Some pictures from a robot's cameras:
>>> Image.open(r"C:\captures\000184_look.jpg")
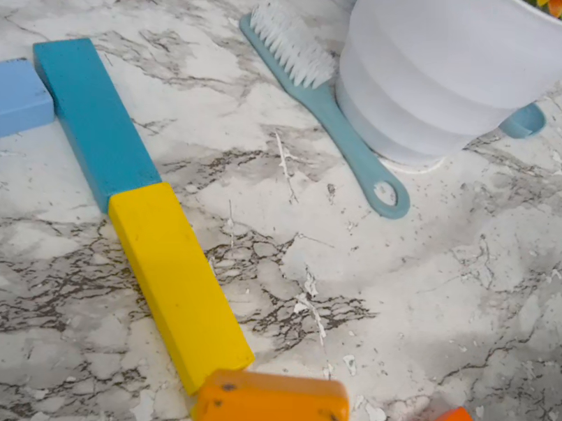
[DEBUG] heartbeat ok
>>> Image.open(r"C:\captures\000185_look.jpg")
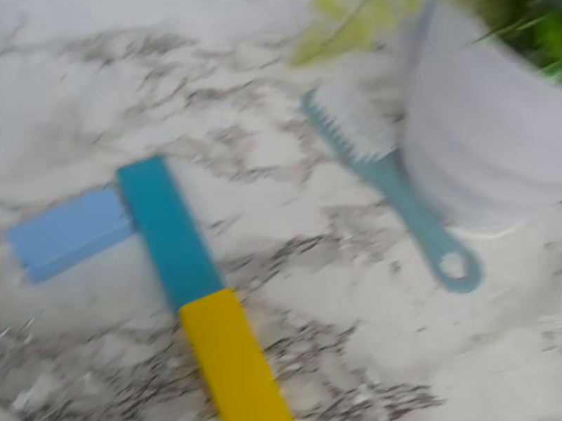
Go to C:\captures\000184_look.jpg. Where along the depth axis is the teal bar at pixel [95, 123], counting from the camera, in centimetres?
The teal bar at pixel [95, 123] sits about 22.6 cm away.
